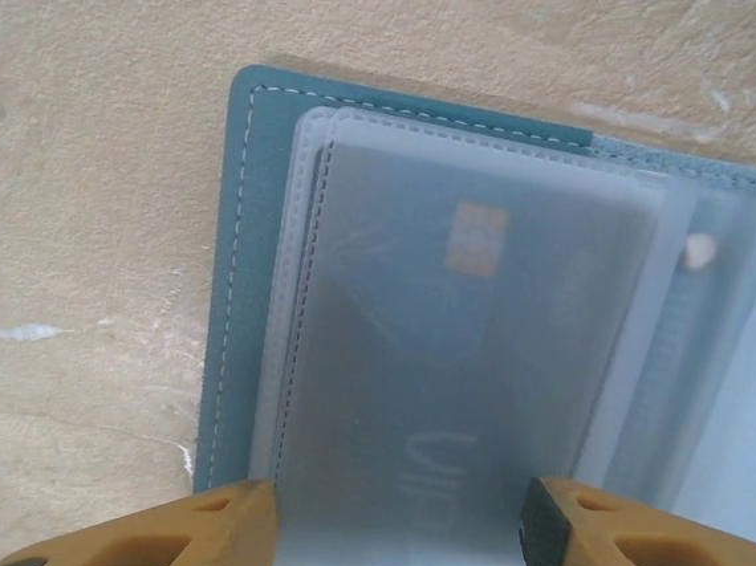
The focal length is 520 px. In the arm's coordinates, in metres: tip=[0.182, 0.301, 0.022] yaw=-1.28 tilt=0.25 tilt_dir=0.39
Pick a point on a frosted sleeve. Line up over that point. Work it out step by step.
Frosted sleeve: pixel (616, 305)
Where the gripper would land: (404, 491)
Offset right in the picture: about 0.037 m
Offset up in the picture: about 0.035 m
Picture right, in the arm's axes = (cos(yaw), sin(yaw)) = (cos(-1.28), sin(-1.28)) = (0.287, -0.958)
Picture up, in the arm's axes = (-sin(yaw), cos(yaw)) = (0.958, 0.287)
Move = offset right * picture right + offset up * picture up = 0.037 * (0.287, -0.958) + 0.035 * (0.958, 0.287) = (0.044, -0.025) m
Target = tip + move = (0.182, 0.301) + (0.044, -0.025) = (0.226, 0.276) m
Length of the move = sqrt(0.044^2 + (-0.025)^2) = 0.051 m
Already lined up (within 0.02 m)? 0.051 >= 0.02, so no
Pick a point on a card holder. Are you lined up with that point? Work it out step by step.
Card holder: pixel (235, 265)
Where the gripper would land: (404, 491)
Offset right in the picture: about -0.029 m
Offset up in the picture: about 0.041 m
Picture right, in the arm's axes = (cos(yaw), sin(yaw)) = (cos(-1.28), sin(-1.28)) = (0.287, -0.958)
Picture up, in the arm's axes = (-sin(yaw), cos(yaw)) = (0.958, 0.287)
Move = offset right * picture right + offset up * picture up = -0.029 * (0.287, -0.958) + 0.041 * (0.958, 0.287) = (0.031, 0.040) m
Target = tip + move = (0.182, 0.301) + (0.031, 0.040) = (0.213, 0.341) m
Length of the move = sqrt(0.031^2 + 0.040^2) = 0.051 m
Lined up (within 0.02 m)? 0.051 >= 0.02, so no
